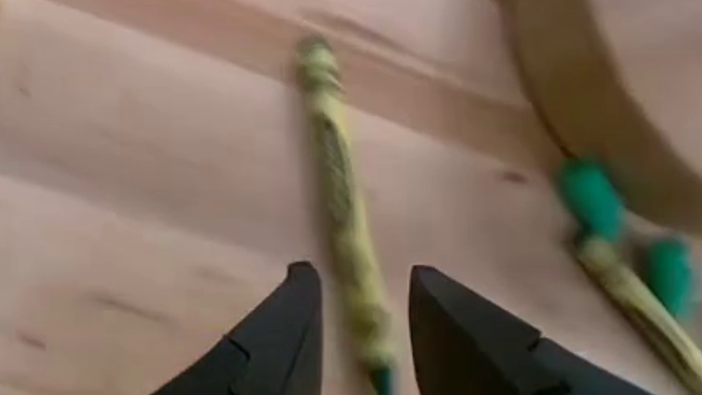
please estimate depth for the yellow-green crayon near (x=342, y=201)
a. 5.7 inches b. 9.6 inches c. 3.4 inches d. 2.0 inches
a

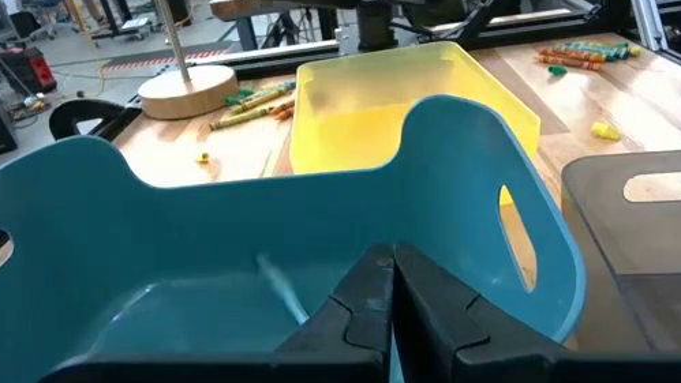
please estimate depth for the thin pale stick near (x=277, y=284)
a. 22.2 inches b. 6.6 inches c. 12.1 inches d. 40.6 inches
c

